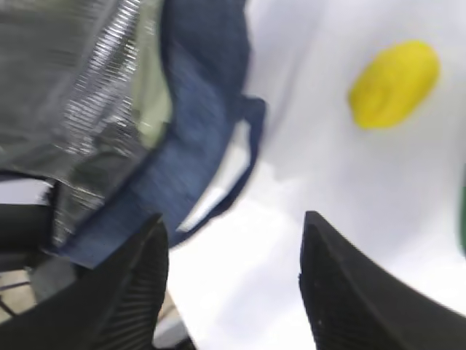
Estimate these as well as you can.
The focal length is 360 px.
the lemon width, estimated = 4.8 centimeters
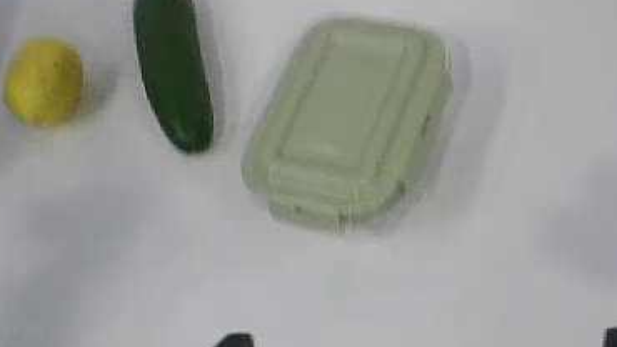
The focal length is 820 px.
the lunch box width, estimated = 10.7 centimeters
